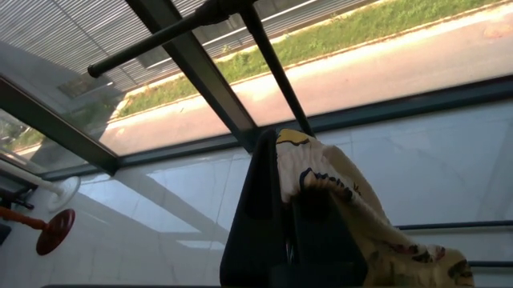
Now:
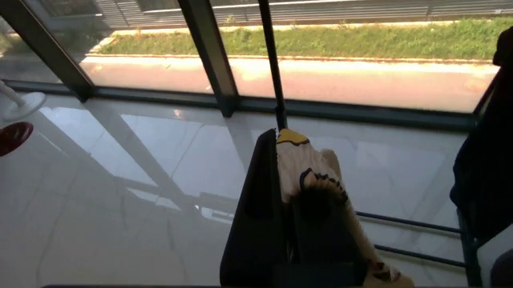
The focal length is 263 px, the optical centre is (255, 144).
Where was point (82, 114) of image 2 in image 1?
[115, 186]
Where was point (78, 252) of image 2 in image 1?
out of view
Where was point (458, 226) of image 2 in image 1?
out of view
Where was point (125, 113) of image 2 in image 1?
[154, 173]
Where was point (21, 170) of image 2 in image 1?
[77, 254]
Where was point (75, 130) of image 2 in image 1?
[114, 201]
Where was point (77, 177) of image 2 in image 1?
[127, 248]
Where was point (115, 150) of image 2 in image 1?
[154, 211]
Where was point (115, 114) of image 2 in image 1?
[145, 177]
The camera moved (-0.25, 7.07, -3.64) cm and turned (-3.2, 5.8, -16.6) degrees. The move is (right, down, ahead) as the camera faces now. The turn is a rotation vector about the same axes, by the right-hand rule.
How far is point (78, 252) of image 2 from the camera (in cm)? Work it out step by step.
Match in image 1: out of view, so can't triangulate
Depth ≈ 117.2 cm
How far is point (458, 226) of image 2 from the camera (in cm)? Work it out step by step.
Match in image 1: out of view, so can't triangulate
Depth ≈ 103.9 cm
